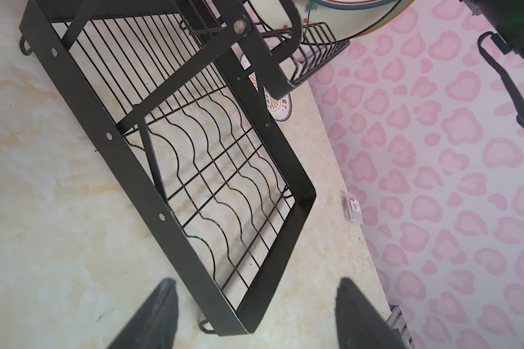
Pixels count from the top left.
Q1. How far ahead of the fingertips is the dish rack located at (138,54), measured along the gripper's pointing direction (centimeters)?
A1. 36.2 cm.

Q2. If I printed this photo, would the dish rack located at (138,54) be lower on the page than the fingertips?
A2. No.

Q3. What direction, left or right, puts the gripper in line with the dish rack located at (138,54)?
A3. Left.

